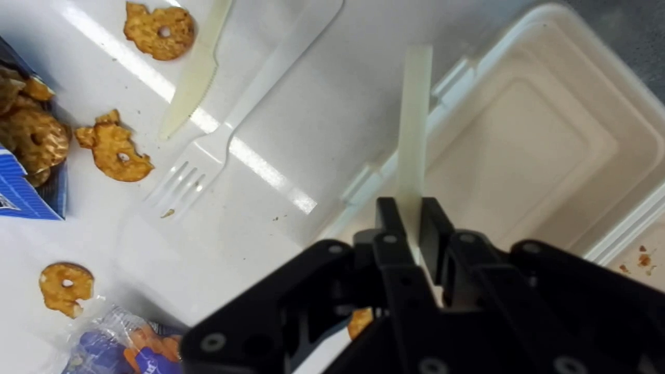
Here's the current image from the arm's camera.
**Question:** What is the Euclidean distance between the surface at column 270, row 155 and the white fork at column 249, row 98? Reply in plain English.
**Answer:** Somewhere around 3.9 cm.

**Question:** How much distance separates the camera from the surface at column 495, row 75? Reply in plain English.
**Answer:** That's 25.1 cm.

**Question:** How long would a straight line from the surface at column 427, row 174 to the knife at column 192, row 85 be? Reply in plain English.
**Answer:** My estimate is 16.7 cm.

